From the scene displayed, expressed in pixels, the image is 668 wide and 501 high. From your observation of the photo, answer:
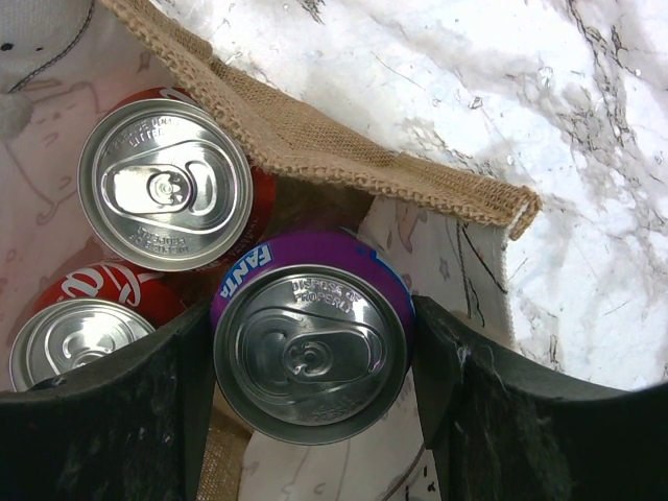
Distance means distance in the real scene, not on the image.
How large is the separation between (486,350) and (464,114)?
190 millimetres

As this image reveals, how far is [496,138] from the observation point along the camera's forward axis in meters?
0.25

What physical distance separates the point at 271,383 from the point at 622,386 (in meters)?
0.30

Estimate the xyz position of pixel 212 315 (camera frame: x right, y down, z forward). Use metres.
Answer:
(-0.037, 0.019, 0.122)

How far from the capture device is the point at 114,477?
6.9 centimetres

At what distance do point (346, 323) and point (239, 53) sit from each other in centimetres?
18.0

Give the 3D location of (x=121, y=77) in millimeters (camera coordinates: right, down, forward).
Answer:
(-65, -53, 124)

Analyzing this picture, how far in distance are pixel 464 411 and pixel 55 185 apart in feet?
0.49

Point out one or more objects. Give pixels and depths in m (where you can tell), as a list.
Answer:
- canvas bag (313, 146)
- purple can (309, 365): 0.114 m

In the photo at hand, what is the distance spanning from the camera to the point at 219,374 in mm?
115

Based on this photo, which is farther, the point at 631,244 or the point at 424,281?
the point at 631,244

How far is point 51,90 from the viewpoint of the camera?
0.357 ft

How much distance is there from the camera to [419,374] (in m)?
0.13

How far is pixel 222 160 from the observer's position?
0.12 meters

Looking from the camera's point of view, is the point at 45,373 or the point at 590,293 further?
the point at 590,293

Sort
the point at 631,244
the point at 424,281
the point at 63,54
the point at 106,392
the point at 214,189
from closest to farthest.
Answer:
the point at 106,392 < the point at 63,54 < the point at 214,189 < the point at 424,281 < the point at 631,244

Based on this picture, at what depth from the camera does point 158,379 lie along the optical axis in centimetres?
8.5

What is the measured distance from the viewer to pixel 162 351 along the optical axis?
0.09 metres
